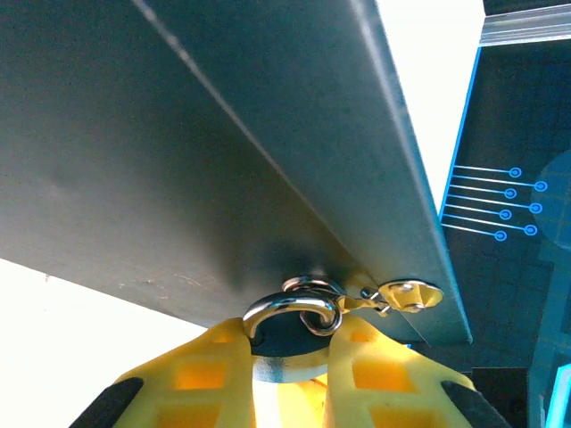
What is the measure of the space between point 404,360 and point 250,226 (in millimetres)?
41

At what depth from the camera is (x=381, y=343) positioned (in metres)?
0.075

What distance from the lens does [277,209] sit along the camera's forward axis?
0.214 ft

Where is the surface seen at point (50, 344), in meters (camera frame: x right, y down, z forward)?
(-0.089, 0.050, 0.130)

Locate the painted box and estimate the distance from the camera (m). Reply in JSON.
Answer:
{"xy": [223, 134], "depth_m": 0.049}

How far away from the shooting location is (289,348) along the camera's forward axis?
0.074 m

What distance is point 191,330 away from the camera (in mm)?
185

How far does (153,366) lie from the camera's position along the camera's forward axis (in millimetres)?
66

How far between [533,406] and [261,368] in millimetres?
130

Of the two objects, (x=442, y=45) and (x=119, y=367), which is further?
(x=442, y=45)

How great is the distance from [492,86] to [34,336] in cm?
74.1

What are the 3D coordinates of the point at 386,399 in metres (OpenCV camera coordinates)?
(0.017, 0.031, 0.057)

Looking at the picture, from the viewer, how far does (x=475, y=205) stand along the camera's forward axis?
608mm

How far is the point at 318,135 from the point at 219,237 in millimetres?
39

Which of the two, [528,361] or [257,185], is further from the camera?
[528,361]

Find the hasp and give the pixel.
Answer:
[406,294]

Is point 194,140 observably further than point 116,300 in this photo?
No

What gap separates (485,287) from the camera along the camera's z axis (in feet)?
1.896

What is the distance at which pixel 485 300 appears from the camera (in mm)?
575
